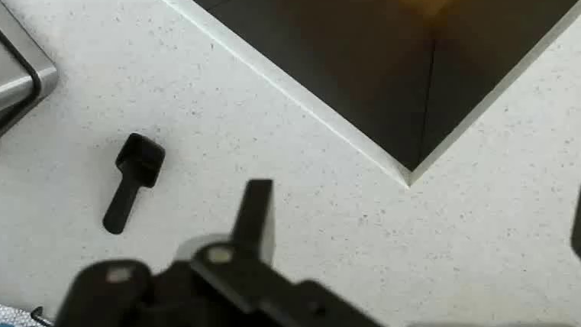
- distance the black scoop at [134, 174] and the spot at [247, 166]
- 101 mm.
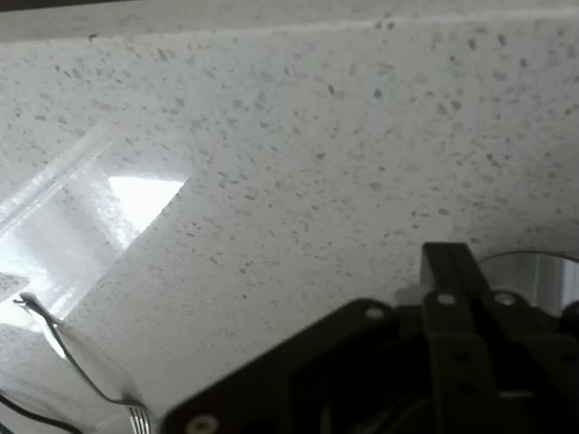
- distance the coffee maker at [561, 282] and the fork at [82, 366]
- 462 mm.
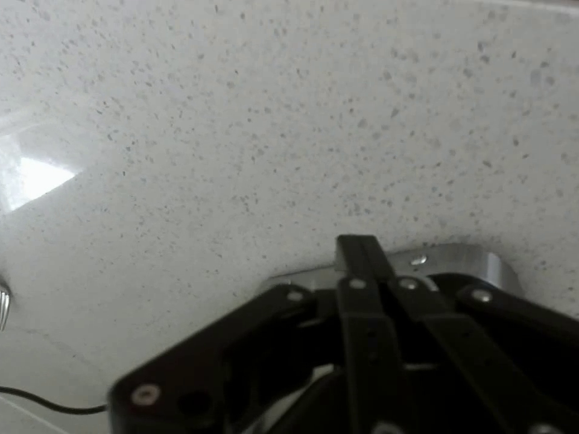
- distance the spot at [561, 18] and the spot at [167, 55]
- 205 mm.
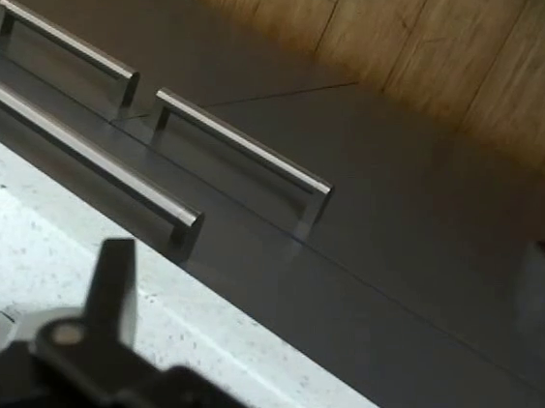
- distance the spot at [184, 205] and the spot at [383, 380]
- 154 mm.
